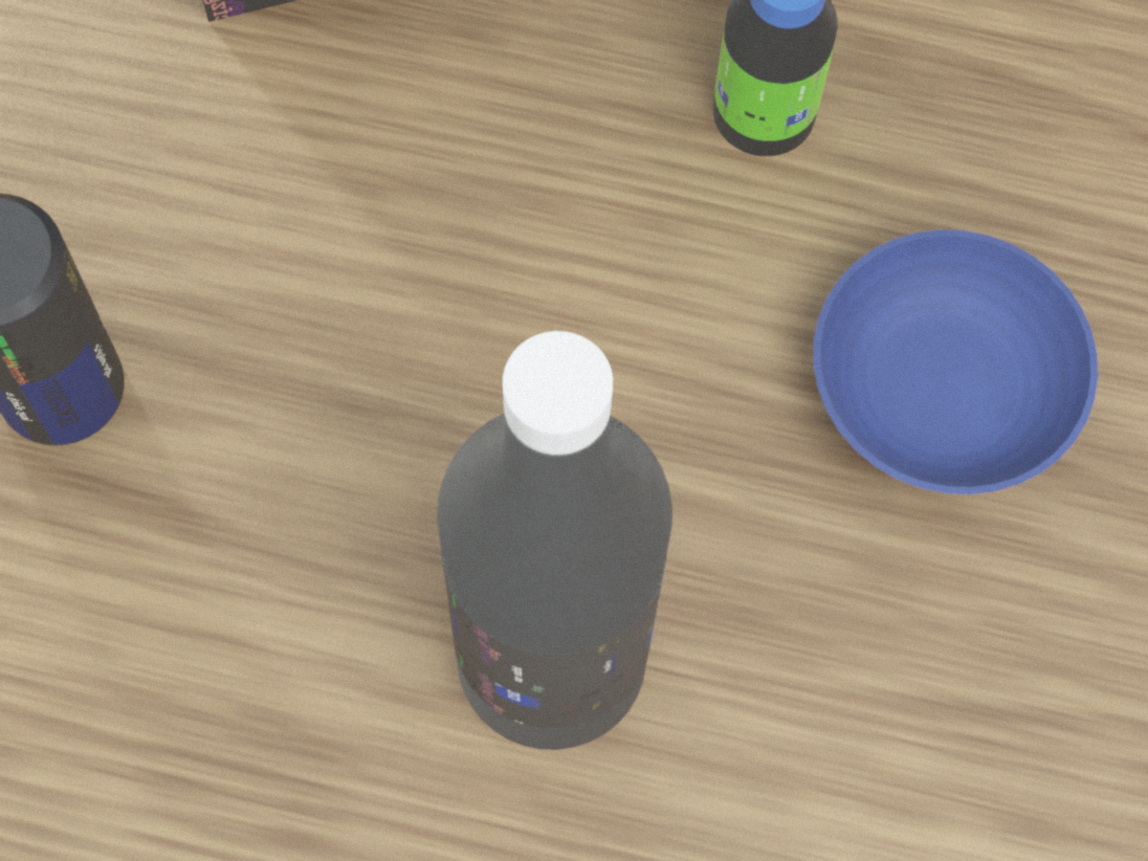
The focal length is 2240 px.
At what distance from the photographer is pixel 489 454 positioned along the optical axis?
0.69m

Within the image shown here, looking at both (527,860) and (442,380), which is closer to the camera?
(527,860)

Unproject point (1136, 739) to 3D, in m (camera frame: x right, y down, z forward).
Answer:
(0.223, 0.123, 0.888)

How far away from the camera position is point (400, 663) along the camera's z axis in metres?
0.89

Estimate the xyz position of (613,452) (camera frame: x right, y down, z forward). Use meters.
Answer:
(0.012, 0.007, 0.679)

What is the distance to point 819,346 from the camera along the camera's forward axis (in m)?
0.91

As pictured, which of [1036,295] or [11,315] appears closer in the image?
[11,315]

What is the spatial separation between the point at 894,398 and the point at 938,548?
2.59 inches

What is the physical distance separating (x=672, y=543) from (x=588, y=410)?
0.31m

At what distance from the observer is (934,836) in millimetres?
873

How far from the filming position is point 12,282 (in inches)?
31.59

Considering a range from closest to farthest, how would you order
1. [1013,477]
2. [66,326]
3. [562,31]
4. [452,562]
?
[452,562] < [66,326] < [1013,477] < [562,31]

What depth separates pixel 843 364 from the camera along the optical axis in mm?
928

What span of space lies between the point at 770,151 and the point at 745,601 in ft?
0.66

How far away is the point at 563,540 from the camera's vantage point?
678 mm

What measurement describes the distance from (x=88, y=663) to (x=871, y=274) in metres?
0.36

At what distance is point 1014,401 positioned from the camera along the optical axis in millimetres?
932
